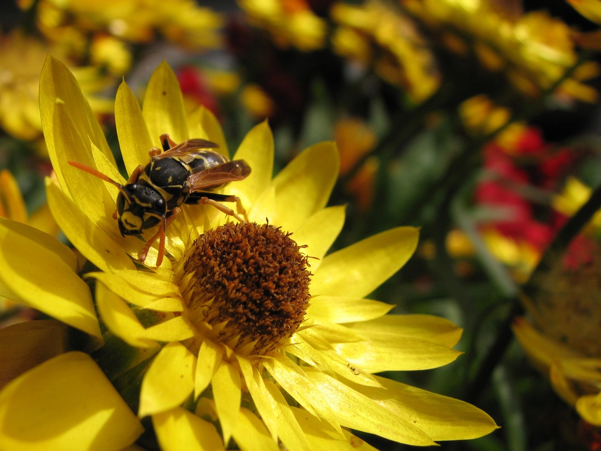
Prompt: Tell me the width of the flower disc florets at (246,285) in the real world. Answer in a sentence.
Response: The estimated width of the flower disc florets at (246,285) is 14 millimetres.

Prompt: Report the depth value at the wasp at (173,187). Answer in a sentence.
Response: The wasp at (173,187) appears at a camera distance of 85 millimetres.

